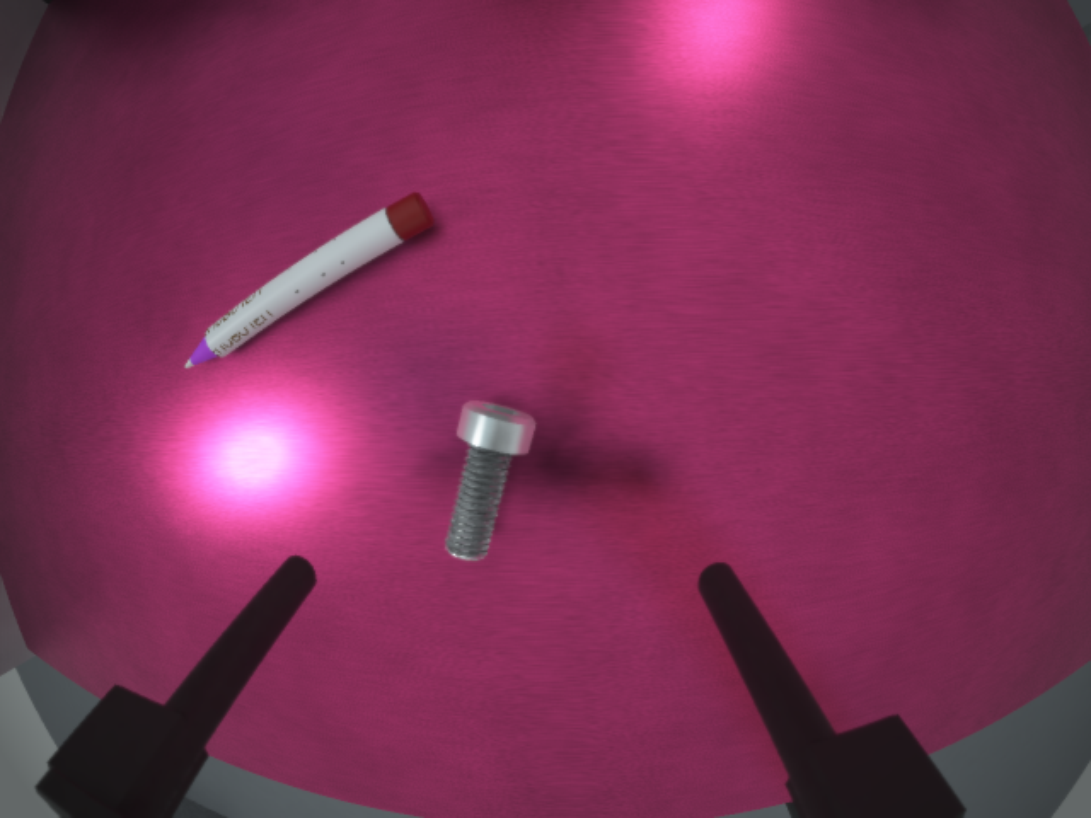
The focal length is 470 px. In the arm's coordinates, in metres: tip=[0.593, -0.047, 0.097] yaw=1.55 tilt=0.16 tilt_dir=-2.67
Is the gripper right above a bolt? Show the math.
Bolt: at (484, 472)
Going straight down, the gripper lands at: (525, 514)
Gap right in the picture ≈ -0.010 m
Gap up in the picture ≈ 0.021 m
Picture right, in the arm's axes = (cos(yaw), sin(yaw)) = (cos(1.55), sin(1.55)) = (0.021, 1.000)
Picture up, in the arm's axes = (-sin(yaw), cos(yaw)) = (-1.000, 0.021)
Move = gap right × picture right + gap up × picture up = -0.010 × (0.021, 1.000) + 0.021 × (-1.000, 0.021) = (-0.021, -0.010) m
New position = tip + move = (0.593, -0.047) + (-0.021, -0.010) = (0.572, -0.057) m
Length of the move = √((-0.021)² + (-0.010)²) = 0.023 m
Lined up (within 0.02 m)? 0.023 ≥ 0.02, so no
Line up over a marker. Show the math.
Marker: at (314, 275)
Going straight down, the gripper lands at: (525, 514)
Gap right in the picture ≈ -0.076 m
Gap up in the picture ≈ 0.089 m
Picture right, in the arm's axes = (cos(yaw), sin(yaw)) = (cos(1.55), sin(1.55)) = (0.021, 1.000)
Picture up, in the arm's axes = (-sin(yaw), cos(yaw)) = (-1.000, 0.021)
Move = gap right × picture right + gap up × picture up = -0.076 × (0.021, 1.000) + 0.089 × (-1.000, 0.021) = (-0.091, -0.074) m
New position = tip + move = (0.593, -0.047) + (-0.091, -0.074) = (0.502, -0.121) m
Length of the move = √((-0.091)² + (-0.074)²) = 0.117 m
Lined up before the move (within 0.02 m)? 0.117 ≥ 0.02, so no
